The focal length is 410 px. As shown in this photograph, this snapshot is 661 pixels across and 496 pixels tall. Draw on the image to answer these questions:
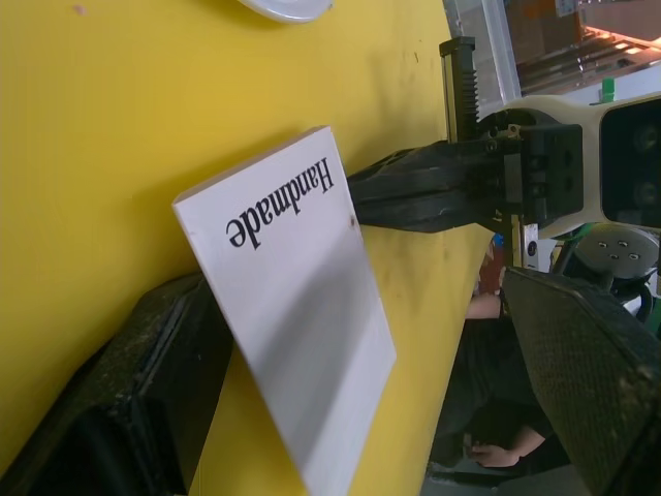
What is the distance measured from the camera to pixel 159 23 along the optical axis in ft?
0.285

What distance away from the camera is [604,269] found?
10.86 inches

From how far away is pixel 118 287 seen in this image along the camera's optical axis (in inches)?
2.82

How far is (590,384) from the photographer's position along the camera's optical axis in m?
0.066

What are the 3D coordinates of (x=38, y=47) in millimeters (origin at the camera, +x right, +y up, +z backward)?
(-48, 33, -66)

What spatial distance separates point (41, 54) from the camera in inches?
2.62

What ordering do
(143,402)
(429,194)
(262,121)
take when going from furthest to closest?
(429,194), (262,121), (143,402)

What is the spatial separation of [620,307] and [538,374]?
0.072ft

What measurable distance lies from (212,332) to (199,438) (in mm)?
18

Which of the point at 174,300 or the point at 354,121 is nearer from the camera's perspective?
the point at 174,300

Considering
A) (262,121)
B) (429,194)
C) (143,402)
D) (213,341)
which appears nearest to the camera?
(143,402)

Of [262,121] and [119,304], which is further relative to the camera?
[262,121]

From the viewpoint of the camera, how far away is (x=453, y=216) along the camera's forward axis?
0.489ft

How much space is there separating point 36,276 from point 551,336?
90 millimetres

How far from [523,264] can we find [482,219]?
0.94 inches

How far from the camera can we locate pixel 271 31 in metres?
0.122

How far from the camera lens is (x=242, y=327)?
0.077m

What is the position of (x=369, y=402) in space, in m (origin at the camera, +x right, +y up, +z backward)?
(0.012, -0.048, -0.126)

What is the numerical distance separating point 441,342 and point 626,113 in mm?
140

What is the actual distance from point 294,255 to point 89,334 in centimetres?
4.5

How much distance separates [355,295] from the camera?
0.124 metres

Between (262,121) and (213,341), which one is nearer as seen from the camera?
(213,341)

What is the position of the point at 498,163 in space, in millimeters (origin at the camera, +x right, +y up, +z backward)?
(63, 31, -154)
